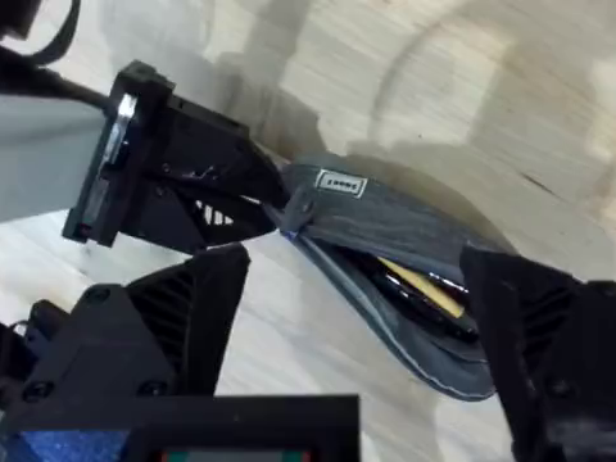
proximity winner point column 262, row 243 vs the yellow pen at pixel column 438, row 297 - The yellow pen at pixel column 438, row 297.
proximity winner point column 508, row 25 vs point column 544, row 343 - Point column 544, row 343.
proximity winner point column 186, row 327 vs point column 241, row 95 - Point column 186, row 327.
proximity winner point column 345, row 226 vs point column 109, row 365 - Point column 109, row 365.
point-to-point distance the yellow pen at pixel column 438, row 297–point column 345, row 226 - 10.0 centimetres.
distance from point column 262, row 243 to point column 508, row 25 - 26.6 centimetres.
